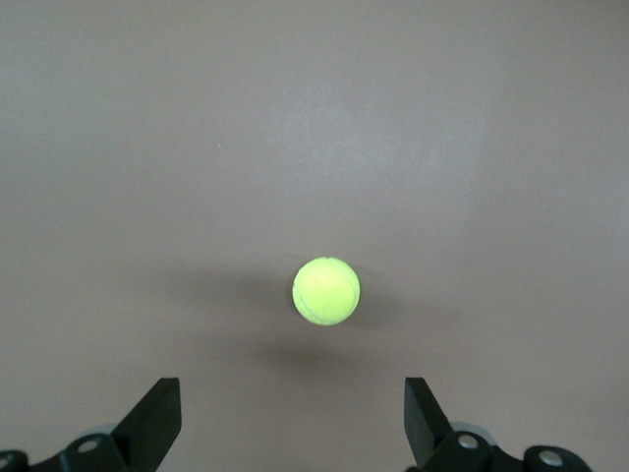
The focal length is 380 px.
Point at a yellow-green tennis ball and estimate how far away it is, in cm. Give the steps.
Pixel: (326, 287)
Edges: (293, 291), (359, 291)
Size in the image = 359 − 293 = 66 px
True size ≈ 6.2 cm
Distance = focal length × true size ÷ size in the image = 380 × 6.2 ÷ 66 = 35.7 cm
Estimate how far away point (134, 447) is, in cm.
11.4
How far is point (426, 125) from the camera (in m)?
0.389
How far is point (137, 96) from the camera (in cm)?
39.0
